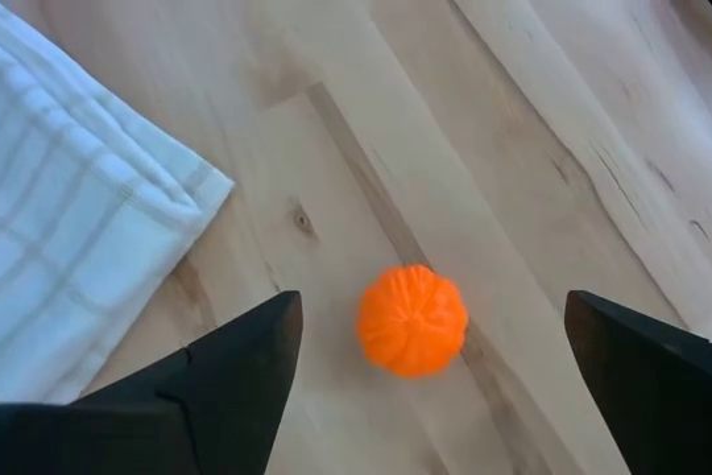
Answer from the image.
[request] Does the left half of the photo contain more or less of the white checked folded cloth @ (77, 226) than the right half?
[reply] more
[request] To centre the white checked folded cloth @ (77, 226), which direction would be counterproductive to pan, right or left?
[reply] right
